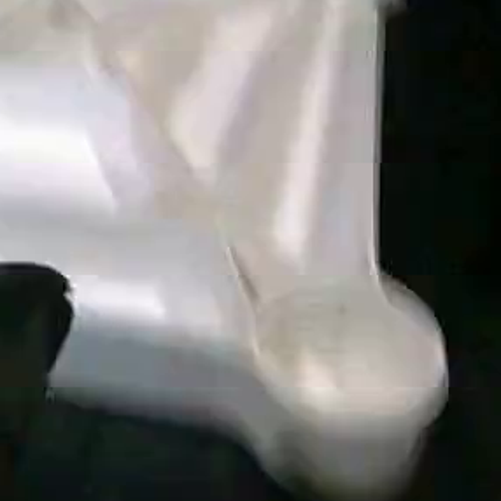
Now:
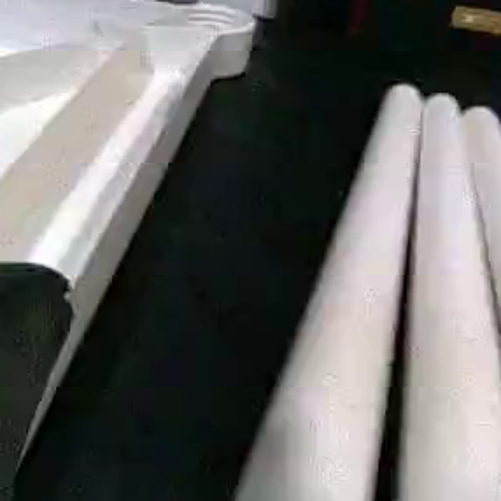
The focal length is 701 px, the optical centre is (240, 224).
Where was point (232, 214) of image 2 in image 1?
[432, 77]
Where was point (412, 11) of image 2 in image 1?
out of view
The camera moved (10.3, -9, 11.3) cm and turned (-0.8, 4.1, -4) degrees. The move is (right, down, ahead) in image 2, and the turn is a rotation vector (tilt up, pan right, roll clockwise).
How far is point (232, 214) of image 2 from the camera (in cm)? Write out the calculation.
In image 1: (432, 77)
Lens distortion: small
Without the rotation = (432, 77) rotated by (0.8, -4.1, 4) degrees = (389, 81)
Disparity in x = 389 − 232 = 157 px
Pixels from centre = 389 − 240 = 149 px
Depth = (focal length × move right − pixels from centre × move ahead) / disparity = (701 × 10.3 − 149 × 11.3) / 157 = (7220.3 − 1683.7) / 157 = 5536.6 / 157 = 35.3 cm
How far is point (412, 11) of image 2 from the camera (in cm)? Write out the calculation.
In image 1: out of view, so can't triangulate
Estimated depth ≈ 62.4 cm
